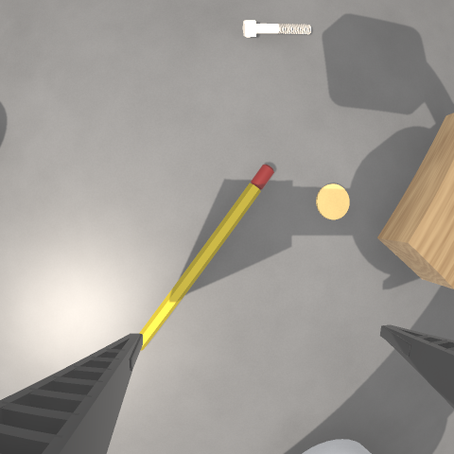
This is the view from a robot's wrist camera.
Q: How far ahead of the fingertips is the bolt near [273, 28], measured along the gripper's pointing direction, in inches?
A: 1.3
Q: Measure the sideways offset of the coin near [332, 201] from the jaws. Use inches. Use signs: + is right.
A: +1.6
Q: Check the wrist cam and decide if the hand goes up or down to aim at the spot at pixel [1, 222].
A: up
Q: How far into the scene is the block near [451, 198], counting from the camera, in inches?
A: 5.6
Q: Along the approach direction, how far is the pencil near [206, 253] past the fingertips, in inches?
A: 1.3
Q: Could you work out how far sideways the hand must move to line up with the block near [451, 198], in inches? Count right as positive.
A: +3.8
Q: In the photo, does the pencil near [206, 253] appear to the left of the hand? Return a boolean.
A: true
